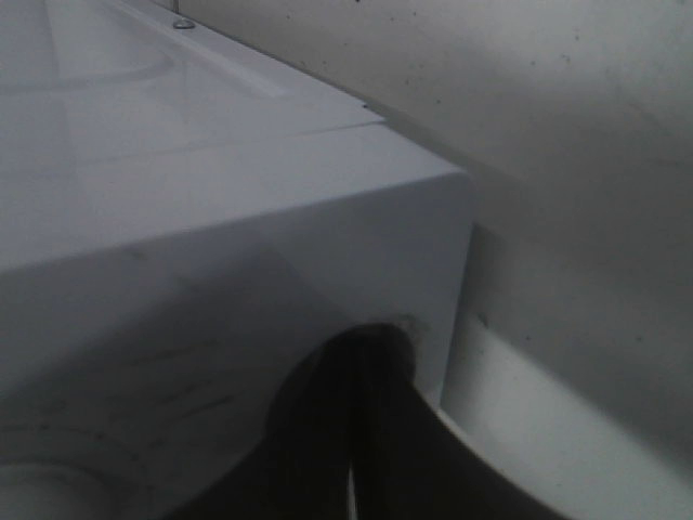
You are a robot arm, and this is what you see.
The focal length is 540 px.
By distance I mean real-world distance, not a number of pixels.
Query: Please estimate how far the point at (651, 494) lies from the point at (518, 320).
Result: about 1.6 inches
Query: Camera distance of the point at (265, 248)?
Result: about 3.2 inches
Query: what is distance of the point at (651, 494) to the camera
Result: about 4.1 inches
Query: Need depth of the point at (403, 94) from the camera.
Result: about 5.8 inches
